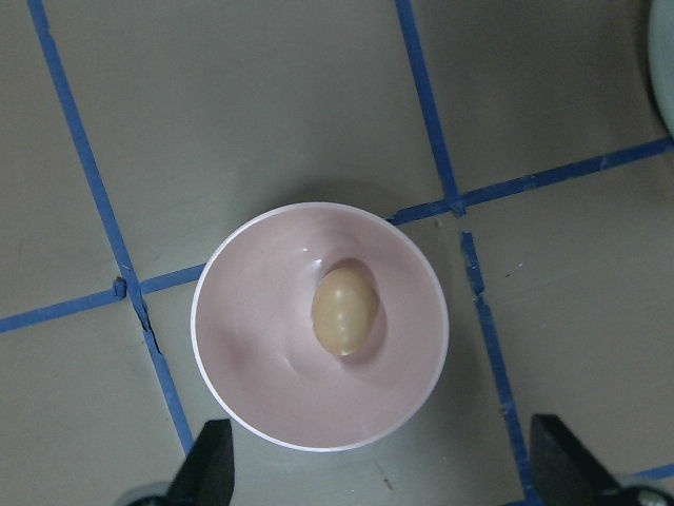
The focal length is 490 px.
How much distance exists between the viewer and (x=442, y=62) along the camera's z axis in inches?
12.89

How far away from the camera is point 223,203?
0.34m

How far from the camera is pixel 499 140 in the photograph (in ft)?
1.09

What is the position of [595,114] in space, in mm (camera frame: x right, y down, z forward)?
(173, -95, 331)

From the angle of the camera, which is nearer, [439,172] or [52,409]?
[439,172]

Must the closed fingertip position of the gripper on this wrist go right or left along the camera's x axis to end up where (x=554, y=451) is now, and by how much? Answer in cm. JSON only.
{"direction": "right", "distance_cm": 4.4}

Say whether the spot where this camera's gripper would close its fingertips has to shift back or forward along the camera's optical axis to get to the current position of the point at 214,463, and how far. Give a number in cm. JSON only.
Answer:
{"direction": "back", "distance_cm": 3.5}

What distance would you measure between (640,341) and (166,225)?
35.0 cm

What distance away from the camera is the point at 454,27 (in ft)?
1.06

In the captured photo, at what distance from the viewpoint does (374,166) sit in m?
0.34

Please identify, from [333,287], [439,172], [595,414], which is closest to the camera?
[333,287]

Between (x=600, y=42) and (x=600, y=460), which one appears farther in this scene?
(x=600, y=460)

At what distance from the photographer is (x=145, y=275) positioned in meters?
0.35

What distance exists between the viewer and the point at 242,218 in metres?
0.34

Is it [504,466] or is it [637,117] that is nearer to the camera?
[637,117]

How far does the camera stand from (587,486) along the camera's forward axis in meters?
0.11

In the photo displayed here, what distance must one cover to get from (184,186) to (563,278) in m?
0.28

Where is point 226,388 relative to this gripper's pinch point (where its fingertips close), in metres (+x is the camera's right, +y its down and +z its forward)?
(-0.081, 0.024, 0.138)

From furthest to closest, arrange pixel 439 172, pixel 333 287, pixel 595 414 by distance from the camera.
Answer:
pixel 595 414 > pixel 439 172 > pixel 333 287

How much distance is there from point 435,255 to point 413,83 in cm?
11.8

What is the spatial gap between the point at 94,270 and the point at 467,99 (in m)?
0.29

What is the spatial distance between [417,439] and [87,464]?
252 mm

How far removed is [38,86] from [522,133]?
0.33 m

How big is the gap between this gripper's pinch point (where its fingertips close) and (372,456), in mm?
230

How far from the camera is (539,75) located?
1.074 feet

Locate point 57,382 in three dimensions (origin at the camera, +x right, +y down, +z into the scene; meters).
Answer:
(-0.211, 0.095, 0.364)

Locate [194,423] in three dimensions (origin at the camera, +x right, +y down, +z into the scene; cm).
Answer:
(-11.0, 12.7, 36.8)
